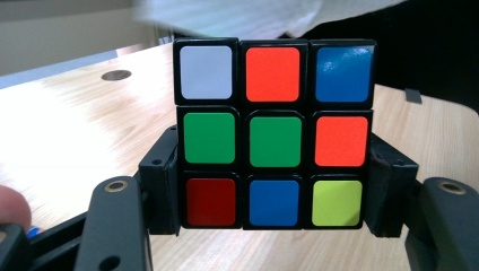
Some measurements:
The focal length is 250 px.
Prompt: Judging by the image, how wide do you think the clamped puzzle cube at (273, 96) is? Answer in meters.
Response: ~0.059 meters

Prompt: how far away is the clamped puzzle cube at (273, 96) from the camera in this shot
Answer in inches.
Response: ~2.9 inches

